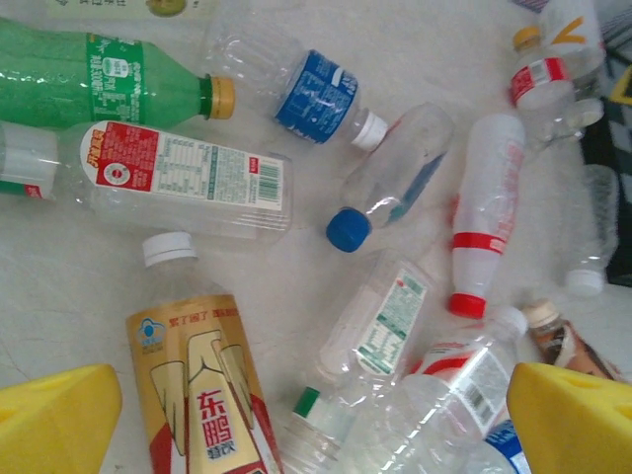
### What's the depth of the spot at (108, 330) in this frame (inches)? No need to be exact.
10 in.

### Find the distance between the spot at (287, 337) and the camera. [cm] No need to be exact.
29 cm.

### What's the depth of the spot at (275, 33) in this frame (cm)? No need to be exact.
29 cm.

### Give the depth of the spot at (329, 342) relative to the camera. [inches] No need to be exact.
10 in.

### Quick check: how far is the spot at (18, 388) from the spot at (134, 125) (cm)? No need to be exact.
19 cm.

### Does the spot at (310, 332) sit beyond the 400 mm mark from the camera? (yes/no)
No.

